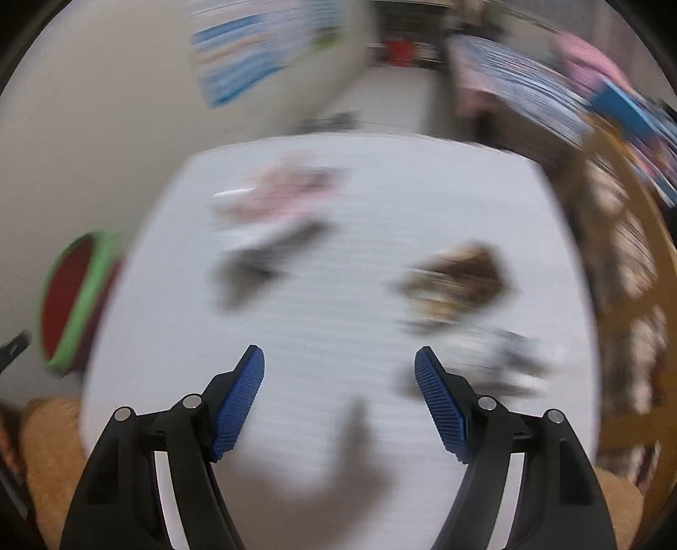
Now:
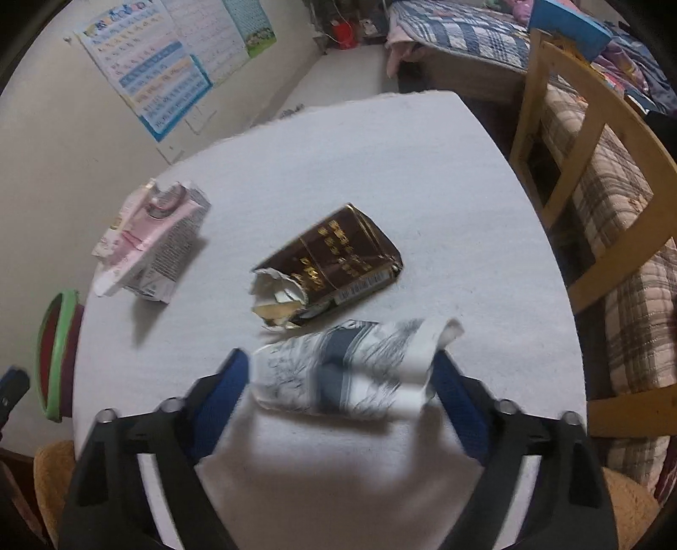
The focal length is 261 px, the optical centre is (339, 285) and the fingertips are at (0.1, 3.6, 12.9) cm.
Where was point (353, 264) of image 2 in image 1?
[492, 284]
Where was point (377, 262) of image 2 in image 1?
[502, 286]
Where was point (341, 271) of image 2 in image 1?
[484, 288]
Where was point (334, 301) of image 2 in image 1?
[474, 307]
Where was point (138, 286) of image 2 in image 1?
[262, 253]
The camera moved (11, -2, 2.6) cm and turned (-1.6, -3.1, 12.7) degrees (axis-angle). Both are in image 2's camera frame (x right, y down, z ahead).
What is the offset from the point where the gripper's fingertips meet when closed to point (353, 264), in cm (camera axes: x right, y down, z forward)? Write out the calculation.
Same point in image 1: (492, 284)
Lens distortion: too large to triangulate
Estimated depth ~ 14.7 cm
Right of the camera = (x - centre x) * depth / focal length = (353 - 339) * 14.7 / 261 = 0.8 cm
Down from the camera = (y - centre y) * depth / focal length = (264 - 285) * 14.7 / 261 = -1.2 cm
Offset = (right, down, depth) - fingertips = (0.8, -1.2, 14.7) - (0.1, 3.6, 12.9) = (0.7, -4.8, 1.8) cm
Between the fingers? no
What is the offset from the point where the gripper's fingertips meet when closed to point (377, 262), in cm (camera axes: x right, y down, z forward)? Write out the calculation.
Same point in image 1: (502, 286)
Lens distortion: too large to triangulate
Estimated depth ~ 14.3 cm
Right of the camera = (x - centre x) * depth / focal length = (377 - 339) * 14.3 / 261 = 2.1 cm
Down from the camera = (y - centre y) * depth / focal length = (262 - 285) * 14.3 / 261 = -1.3 cm
Offset = (right, down, depth) - fingertips = (2.1, -1.3, 14.3) - (0.1, 3.6, 12.9) = (2.0, -4.9, 1.4) cm
Between the fingers? no
